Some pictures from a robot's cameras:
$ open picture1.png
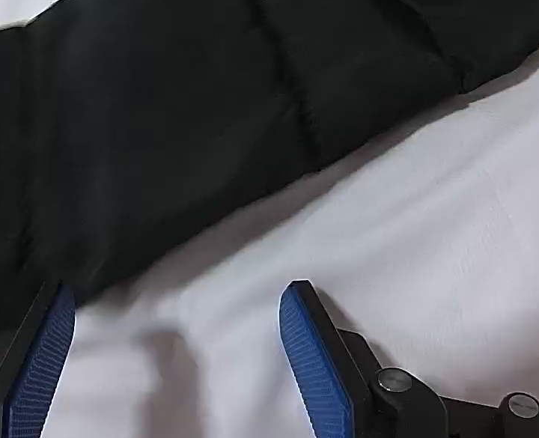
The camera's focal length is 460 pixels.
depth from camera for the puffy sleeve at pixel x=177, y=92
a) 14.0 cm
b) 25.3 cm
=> a
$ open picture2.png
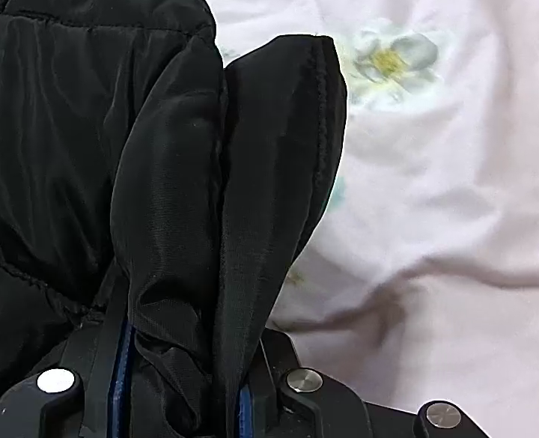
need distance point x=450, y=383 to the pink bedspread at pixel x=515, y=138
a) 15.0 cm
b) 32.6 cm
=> a
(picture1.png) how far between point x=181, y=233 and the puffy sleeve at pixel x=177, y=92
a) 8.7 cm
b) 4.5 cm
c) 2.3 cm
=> b
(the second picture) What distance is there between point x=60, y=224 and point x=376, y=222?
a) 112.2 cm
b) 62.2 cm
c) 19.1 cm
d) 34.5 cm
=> c
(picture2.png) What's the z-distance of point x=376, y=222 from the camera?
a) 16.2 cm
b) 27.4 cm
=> b
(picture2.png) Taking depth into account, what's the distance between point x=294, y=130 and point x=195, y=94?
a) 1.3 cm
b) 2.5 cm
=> b
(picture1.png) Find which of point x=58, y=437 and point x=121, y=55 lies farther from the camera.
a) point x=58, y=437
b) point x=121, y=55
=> b
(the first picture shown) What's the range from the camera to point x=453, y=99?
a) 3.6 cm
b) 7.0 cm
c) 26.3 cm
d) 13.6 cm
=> d
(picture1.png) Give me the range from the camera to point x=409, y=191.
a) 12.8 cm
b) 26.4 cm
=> a
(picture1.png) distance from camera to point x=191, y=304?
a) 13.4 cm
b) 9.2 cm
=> a
